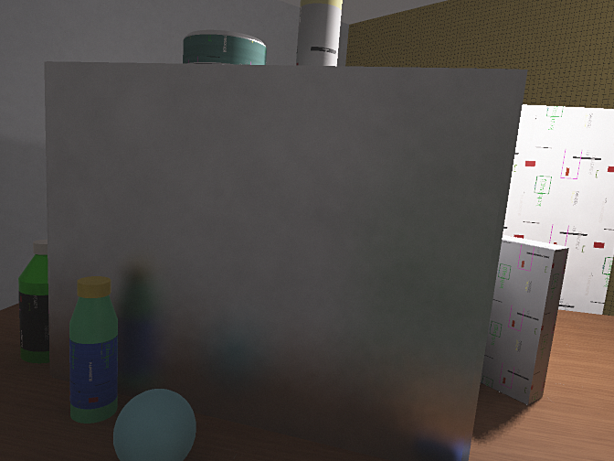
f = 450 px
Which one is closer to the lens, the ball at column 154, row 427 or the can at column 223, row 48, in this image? The ball.
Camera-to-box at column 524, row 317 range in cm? ~53.6 cm.
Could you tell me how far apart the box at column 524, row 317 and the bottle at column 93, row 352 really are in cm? ~47.2 cm.
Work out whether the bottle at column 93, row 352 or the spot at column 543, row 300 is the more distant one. The spot at column 543, row 300.
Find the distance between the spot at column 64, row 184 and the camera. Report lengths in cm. ~46.1 cm.
